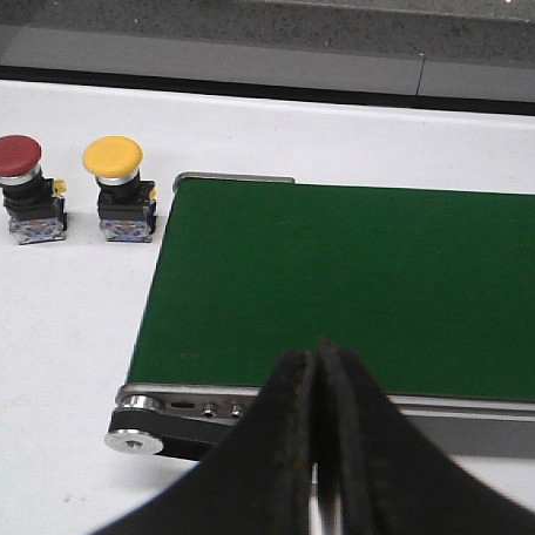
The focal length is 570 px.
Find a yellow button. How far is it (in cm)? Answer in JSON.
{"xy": [109, 157], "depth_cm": 38.2}
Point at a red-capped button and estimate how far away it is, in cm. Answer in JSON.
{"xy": [11, 155], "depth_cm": 37.7}
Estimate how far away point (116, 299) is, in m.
0.399
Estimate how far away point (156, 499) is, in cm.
6.7
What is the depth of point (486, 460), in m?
0.340
